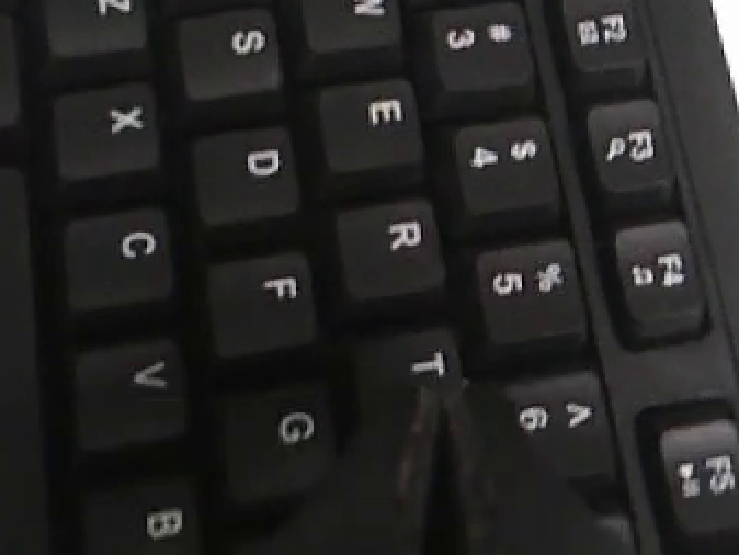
Operator: So how far away from us is point 514,292 in this picture?
Robot: That's 15.4 cm.
Operator: Estimate how far from the lens point 527,207 is.
Robot: About 15.7 cm.
Operator: Judge whether point 308,367 lies more than 20 cm away from the camera.
Robot: No
Operator: Camera distance of point 444,55?
Robot: Its depth is about 16.2 cm.
Operator: Give me the direct distance from point 691,356 to point 444,55.
Robot: My estimate is 5.8 cm.
Operator: Find out if point 604,281 is farther than 20 cm from the camera
Robot: No
Operator: Depth to point 619,178, please.
Robot: Around 15.7 cm.
Operator: Give me the depth of point 691,356.
Robot: About 15.5 cm.
